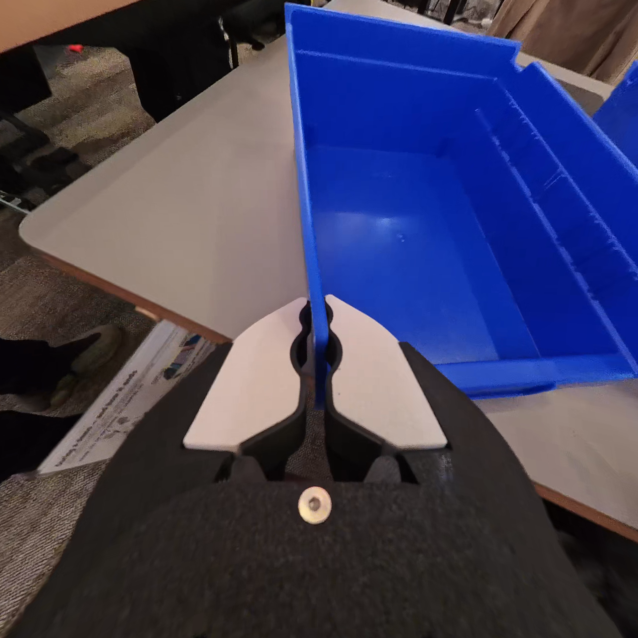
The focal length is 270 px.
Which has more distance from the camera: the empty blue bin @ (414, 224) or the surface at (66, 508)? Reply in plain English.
The surface at (66, 508) is further away.
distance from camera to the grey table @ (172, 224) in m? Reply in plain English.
About 0.227 meters.
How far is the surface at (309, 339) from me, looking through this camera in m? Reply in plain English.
That's 0.193 meters.
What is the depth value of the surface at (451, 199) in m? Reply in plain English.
Maybe 0.287 meters.
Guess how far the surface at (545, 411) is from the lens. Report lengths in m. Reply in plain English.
It's roughly 0.199 meters from the lens.
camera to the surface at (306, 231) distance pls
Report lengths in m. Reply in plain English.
Around 0.127 meters.
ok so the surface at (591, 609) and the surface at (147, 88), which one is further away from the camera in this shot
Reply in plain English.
The more distant is the surface at (147, 88).
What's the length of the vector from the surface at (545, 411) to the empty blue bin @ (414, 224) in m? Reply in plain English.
I get 0.190 meters.
